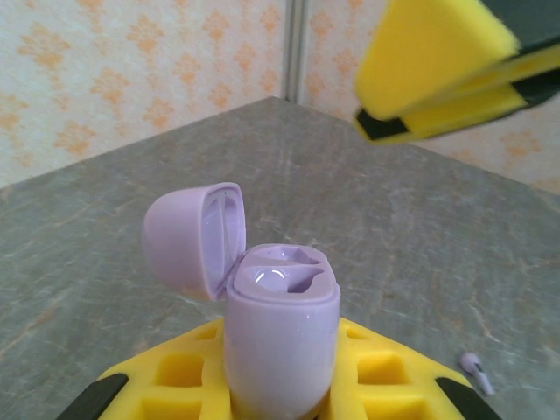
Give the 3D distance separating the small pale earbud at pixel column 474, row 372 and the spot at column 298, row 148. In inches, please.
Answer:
about 16.3 inches
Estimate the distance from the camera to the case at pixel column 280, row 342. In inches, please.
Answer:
about 2.1 inches
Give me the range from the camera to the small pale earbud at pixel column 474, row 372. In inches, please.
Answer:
about 11.0 inches
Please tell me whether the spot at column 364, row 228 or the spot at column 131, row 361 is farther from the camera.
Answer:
the spot at column 364, row 228
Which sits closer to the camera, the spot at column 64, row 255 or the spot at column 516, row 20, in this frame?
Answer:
the spot at column 516, row 20
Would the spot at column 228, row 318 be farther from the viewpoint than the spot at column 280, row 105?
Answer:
no
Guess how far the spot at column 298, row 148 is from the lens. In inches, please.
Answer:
about 23.3 inches
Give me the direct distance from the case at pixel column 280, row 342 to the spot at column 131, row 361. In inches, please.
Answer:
about 1.3 inches
